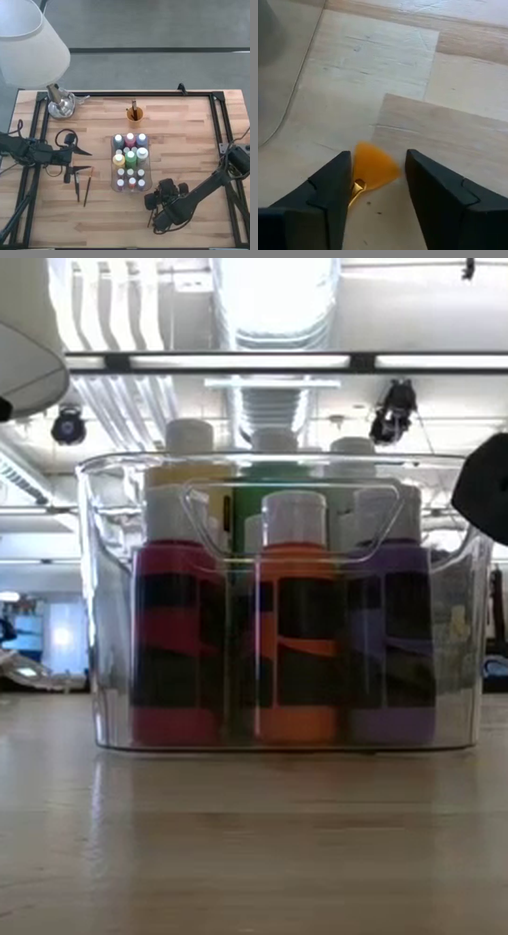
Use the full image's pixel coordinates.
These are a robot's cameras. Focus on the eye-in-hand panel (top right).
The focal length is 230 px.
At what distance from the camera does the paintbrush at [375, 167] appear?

Approx. 105 mm.

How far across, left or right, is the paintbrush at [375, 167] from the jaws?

5 mm left.

